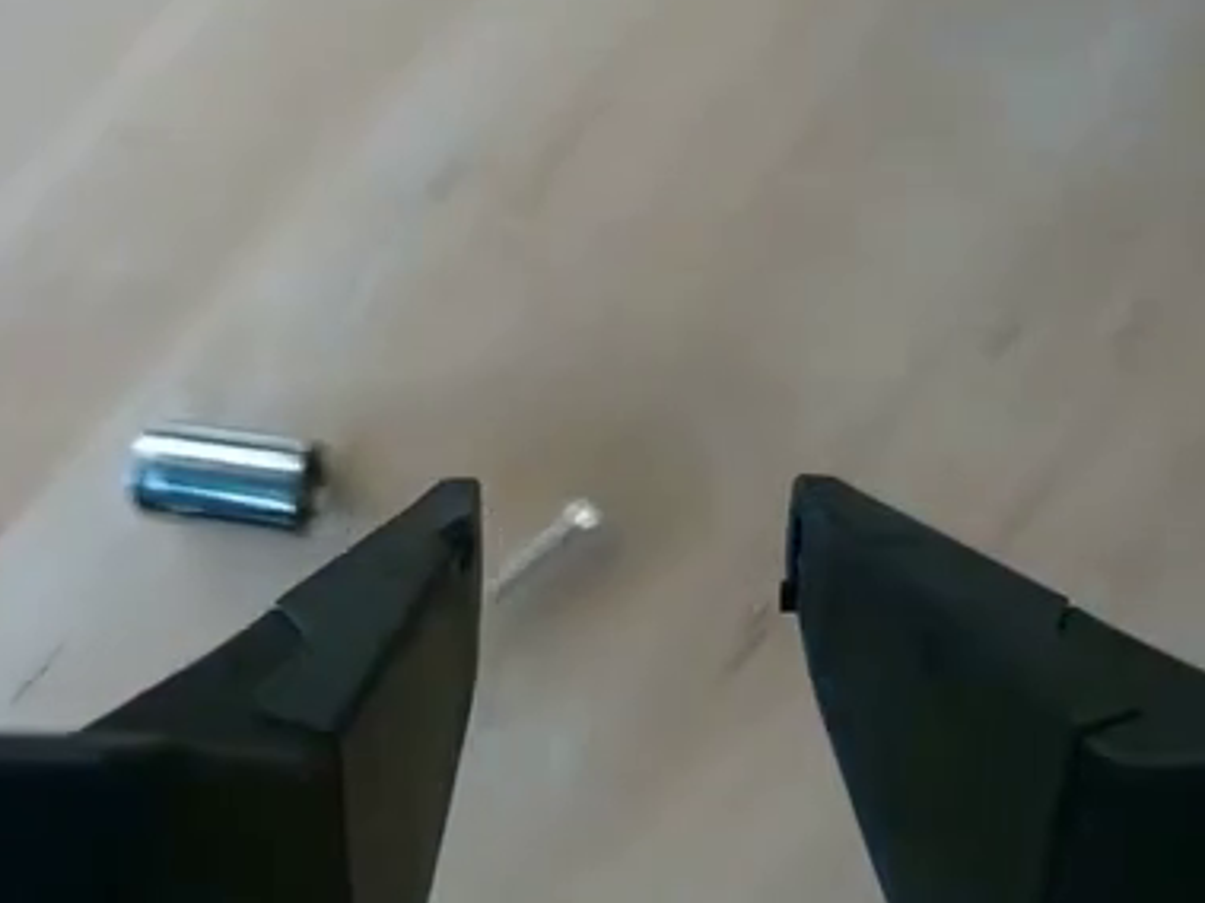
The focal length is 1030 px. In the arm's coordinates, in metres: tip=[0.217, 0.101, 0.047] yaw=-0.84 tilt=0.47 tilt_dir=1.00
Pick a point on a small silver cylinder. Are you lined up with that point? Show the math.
Small silver cylinder: at (224, 478)
Going straight down, the gripper lands at: (669, 500)
Offset right in the picture ≈ -0.072 m
Offset up in the picture ≈ 0.005 m
Picture right, in the arm's axes = (cos(yaw), sin(yaw)) = (cos(-0.84), sin(-0.84)) = (0.667, -0.745)
Picture up, in the arm's axes = (-sin(yaw), cos(yaw)) = (0.745, 0.667)
Move = offset right × picture right + offset up × picture up = -0.072 × (0.667, -0.745) + 0.005 × (0.745, 0.667) = (-0.044, 0.057) m
Goal = tip + move = (0.217, 0.101) + (-0.044, 0.057) = (0.173, 0.158) m
Length of the move = √((-0.044)² + 0.057²) = 0.072 m
Lined up (within 0.02 m)? 0.072 ≥ 0.02, so no
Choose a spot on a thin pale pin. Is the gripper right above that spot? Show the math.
Thin pale pin: at (548, 545)
Going straight down, the gripper lands at: (669, 500)
Offset right in the picture ≈ -0.019 m
Offset up in the picture ≈ -0.007 m
Picture right, in the arm's axes = (cos(yaw), sin(yaw)) = (cos(-0.84), sin(-0.84)) = (0.667, -0.745)
Picture up, in the arm's axes = (-sin(yaw), cos(yaw)) = (0.745, 0.667)
Move = offset right × picture right + offset up × picture up = -0.019 × (0.667, -0.745) + (-0.007) × (0.745, 0.667) = (-0.018, 0.009) m
Goal = tip + move = (0.217, 0.101) + (-0.018, 0.009) = (0.199, 0.110) m
Length of the move = √((-0.018)² + 0.009²) = 0.02012 m
Lined up (within 0.02 m)? 0.02012 ≥ 0.02, so no
